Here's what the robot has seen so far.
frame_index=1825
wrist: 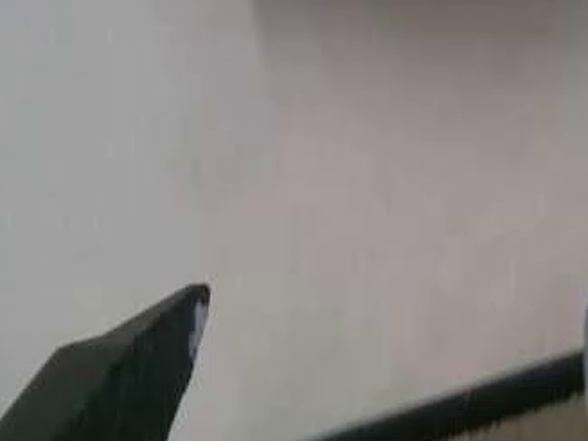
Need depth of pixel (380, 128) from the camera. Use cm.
About 39.9cm.
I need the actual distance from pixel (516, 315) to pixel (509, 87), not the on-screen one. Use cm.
Approximately 19.3cm.
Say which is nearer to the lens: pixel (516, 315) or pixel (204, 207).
Should be pixel (204, 207).
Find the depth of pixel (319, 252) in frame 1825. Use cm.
I'd estimate 44.2cm.
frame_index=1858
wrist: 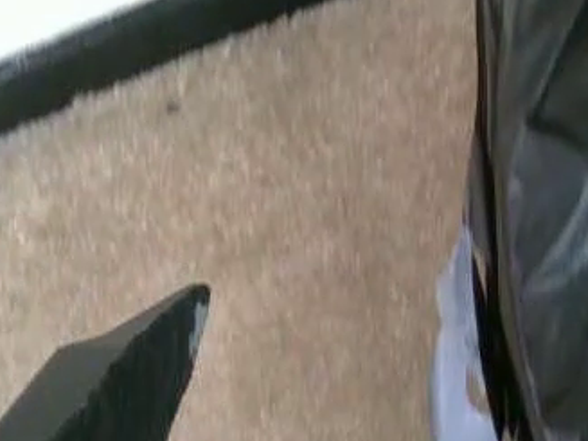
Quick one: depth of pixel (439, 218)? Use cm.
Maybe 41.7cm.
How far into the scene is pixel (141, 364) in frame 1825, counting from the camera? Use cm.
Roughly 10.4cm from the viewpoint.
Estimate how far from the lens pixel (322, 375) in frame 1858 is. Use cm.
Roughly 40.9cm from the viewpoint.
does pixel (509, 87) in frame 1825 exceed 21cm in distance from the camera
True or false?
true
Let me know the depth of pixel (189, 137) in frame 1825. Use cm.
Somewhere near 38.0cm.
